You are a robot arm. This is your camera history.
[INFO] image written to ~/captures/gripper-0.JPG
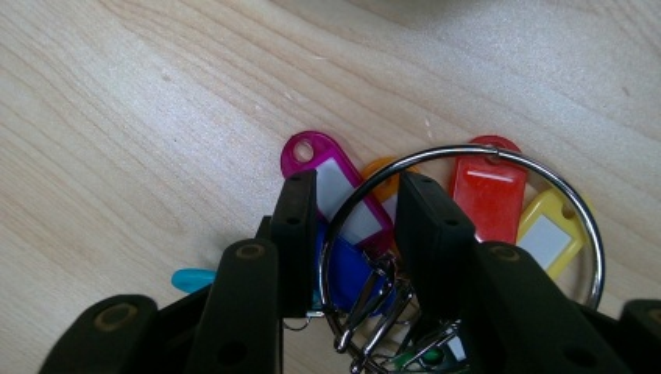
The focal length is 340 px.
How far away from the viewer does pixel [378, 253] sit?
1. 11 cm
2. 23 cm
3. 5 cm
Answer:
1
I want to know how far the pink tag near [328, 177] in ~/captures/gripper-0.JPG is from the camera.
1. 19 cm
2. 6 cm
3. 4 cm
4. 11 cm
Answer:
4
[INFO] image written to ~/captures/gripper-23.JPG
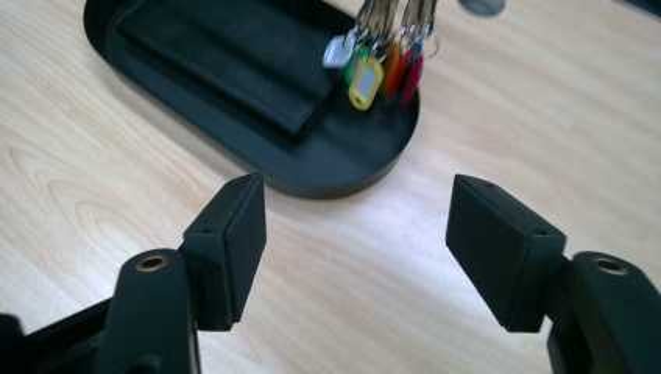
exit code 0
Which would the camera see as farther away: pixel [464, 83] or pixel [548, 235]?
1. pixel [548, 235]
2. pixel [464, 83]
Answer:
2
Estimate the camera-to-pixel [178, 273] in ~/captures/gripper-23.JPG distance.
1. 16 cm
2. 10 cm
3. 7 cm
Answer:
3
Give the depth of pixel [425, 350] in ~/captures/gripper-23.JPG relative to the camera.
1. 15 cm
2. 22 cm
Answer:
2
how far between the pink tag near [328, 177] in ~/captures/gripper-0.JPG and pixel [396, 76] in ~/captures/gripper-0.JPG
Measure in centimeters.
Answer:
4 cm.
